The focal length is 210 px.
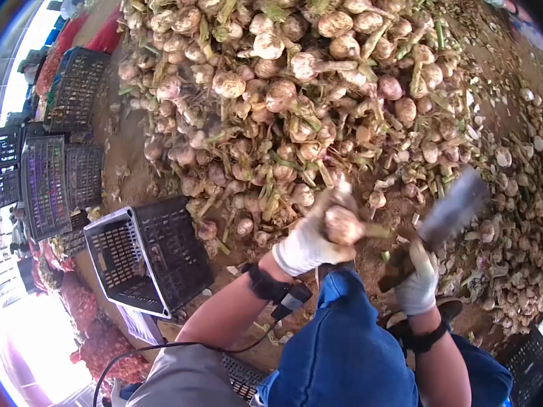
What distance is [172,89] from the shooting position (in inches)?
14.05

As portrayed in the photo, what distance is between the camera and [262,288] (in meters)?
0.284

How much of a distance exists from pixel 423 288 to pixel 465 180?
0.157 meters

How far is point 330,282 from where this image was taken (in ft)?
1.211

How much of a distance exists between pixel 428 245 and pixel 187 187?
55.6cm

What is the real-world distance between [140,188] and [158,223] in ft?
1.097

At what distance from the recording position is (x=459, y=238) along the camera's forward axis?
1.252 feet

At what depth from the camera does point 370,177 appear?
1.541 ft

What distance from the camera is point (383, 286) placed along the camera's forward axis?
30.0cm

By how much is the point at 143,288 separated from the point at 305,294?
2.158ft

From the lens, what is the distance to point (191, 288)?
1.695 feet

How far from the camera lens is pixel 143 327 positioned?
545 mm

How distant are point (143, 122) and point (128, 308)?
65.7cm

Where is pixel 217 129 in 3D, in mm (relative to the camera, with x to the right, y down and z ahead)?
(-114, -158, 414)

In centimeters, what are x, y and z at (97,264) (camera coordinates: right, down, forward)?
(-63.6, 21.2, 53.4)

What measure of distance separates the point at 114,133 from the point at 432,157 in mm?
1113

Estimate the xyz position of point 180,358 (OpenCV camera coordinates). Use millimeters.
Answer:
(-119, 198, 194)

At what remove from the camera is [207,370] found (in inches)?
7.31
